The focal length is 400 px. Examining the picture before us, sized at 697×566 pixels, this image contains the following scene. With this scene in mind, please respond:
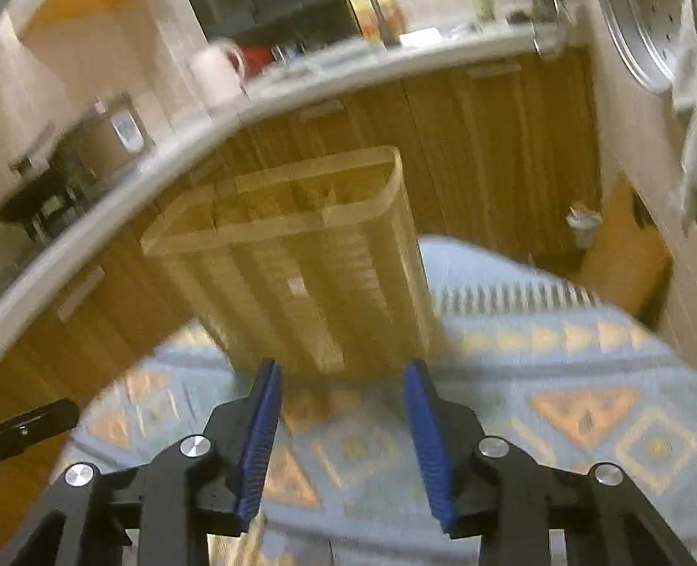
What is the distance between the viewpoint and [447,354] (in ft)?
0.956

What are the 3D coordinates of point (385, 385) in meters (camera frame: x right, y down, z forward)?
(0.027, 0.077, 0.288)

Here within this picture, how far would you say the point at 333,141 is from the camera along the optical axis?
112.4cm

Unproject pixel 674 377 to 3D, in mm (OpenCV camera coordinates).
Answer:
(226, 67, 200)

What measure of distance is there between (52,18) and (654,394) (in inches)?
70.33

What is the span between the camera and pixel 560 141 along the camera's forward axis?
0.936m

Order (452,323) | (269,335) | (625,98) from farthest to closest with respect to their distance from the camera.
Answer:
(625,98)
(452,323)
(269,335)

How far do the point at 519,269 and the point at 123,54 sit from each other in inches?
68.84

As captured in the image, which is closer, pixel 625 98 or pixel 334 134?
pixel 625 98

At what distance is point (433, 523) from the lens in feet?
0.648

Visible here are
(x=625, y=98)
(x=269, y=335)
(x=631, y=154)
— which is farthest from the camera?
(x=631, y=154)

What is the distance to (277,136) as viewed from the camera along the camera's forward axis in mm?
1150

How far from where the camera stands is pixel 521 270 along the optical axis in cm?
33.0

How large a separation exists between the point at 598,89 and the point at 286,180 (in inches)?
37.01

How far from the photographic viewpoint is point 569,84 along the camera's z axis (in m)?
0.820

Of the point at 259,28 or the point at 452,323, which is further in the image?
the point at 259,28

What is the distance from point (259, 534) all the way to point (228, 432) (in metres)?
0.193

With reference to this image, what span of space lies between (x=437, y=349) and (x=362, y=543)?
15.3 centimetres

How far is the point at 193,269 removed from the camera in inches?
10.11

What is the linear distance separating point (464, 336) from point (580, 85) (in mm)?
914

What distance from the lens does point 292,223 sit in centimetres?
21.2

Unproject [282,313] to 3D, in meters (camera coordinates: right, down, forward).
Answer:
(-0.044, 0.020, 0.262)

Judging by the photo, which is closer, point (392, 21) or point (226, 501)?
point (226, 501)
